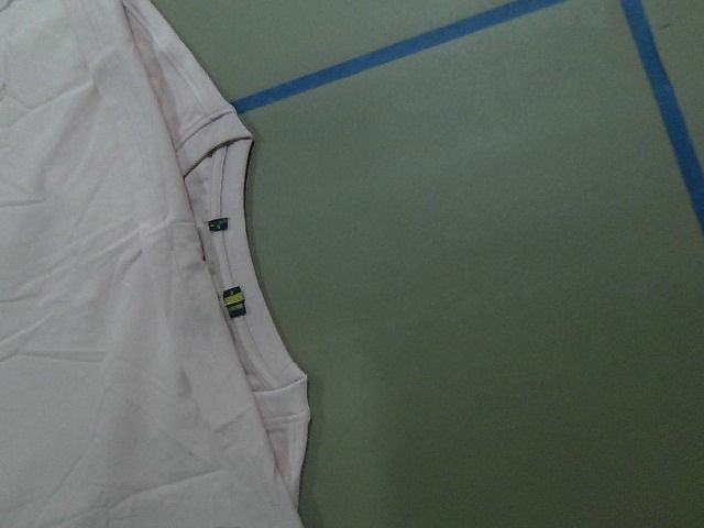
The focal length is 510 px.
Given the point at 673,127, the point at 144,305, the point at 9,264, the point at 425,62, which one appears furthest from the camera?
the point at 9,264

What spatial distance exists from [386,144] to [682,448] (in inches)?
8.82

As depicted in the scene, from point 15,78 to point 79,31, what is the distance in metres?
0.062

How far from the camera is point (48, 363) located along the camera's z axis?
1.103 ft

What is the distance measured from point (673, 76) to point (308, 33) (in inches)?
8.30

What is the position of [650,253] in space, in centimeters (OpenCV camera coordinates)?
(15.5, -0.5, 26.5)

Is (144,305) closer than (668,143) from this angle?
No

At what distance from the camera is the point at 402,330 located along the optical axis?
291mm

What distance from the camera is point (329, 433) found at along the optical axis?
295 millimetres

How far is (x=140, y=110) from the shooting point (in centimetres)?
34.0

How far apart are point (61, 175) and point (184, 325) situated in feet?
0.463

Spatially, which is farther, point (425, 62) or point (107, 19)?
point (107, 19)

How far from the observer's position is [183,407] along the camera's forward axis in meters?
0.316

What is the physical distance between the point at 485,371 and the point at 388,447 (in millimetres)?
69

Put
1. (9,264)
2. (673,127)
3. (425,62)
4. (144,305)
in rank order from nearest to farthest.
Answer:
1. (673,127)
2. (425,62)
3. (144,305)
4. (9,264)

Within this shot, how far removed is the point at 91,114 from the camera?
35.0 centimetres

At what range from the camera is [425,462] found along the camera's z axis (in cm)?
28.2

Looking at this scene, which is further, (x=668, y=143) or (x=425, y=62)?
(x=425, y=62)

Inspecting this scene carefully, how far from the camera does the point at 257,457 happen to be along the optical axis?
302 millimetres

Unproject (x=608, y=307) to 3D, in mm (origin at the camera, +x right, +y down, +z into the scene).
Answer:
(134, 24, 267)

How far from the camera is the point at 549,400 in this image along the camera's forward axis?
10.65 inches

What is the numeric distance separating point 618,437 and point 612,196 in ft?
0.413

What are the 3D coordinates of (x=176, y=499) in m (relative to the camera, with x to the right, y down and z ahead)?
(-0.109, 0.146, 0.312)
